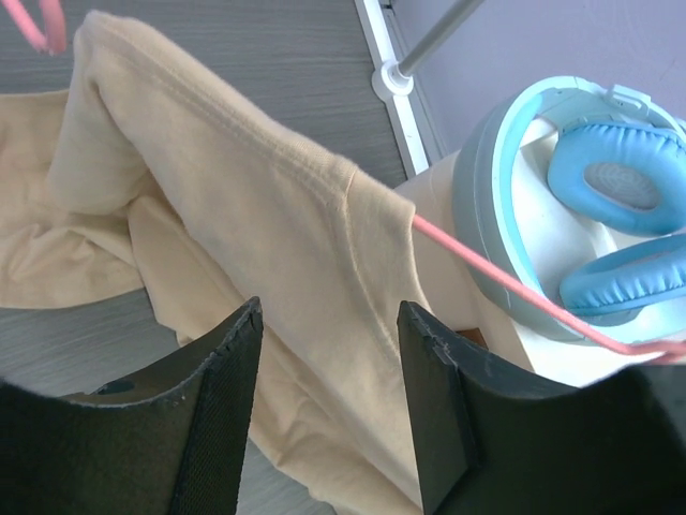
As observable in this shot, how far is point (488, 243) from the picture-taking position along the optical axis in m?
0.247

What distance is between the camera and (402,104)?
61.0 centimetres

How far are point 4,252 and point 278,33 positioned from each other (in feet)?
1.335

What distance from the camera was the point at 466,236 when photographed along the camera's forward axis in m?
0.264

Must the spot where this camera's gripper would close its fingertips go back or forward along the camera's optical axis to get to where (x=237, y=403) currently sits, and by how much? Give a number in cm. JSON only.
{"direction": "back", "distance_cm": 3.6}

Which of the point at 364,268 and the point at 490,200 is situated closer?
the point at 364,268

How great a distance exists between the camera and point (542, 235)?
0.335m

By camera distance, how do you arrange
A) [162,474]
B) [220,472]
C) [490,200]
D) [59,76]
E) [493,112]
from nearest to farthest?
[162,474] < [220,472] < [490,200] < [493,112] < [59,76]

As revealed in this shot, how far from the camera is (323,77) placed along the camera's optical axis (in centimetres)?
57.2

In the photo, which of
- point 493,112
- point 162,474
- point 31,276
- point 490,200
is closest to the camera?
point 162,474

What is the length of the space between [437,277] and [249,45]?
39.6 centimetres

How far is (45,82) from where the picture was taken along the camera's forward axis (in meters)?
0.402

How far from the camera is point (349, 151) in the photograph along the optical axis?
1.859 ft

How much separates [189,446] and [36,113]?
44.2 cm

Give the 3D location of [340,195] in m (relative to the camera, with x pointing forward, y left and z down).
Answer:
(0.150, 0.001, -0.023)

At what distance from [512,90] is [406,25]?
23.1 cm

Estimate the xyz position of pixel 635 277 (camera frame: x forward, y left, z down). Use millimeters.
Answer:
(259, -181, 11)

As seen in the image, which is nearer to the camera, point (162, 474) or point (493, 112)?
point (162, 474)

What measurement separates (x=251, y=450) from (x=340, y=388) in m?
0.273

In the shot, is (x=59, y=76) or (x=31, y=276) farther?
(x=59, y=76)

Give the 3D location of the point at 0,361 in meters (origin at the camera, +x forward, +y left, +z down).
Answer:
(0.340, 0.281, 0.083)

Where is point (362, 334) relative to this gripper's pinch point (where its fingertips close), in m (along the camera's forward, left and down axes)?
(0.036, -0.012, 0.014)

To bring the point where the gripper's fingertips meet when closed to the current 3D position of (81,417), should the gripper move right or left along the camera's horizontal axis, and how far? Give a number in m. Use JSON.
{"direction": "left", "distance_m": 0.025}

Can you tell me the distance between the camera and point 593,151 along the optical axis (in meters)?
0.303

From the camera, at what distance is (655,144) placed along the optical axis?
0.278 metres

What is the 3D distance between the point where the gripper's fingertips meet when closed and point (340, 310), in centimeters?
3.5

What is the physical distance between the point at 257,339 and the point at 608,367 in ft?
1.049
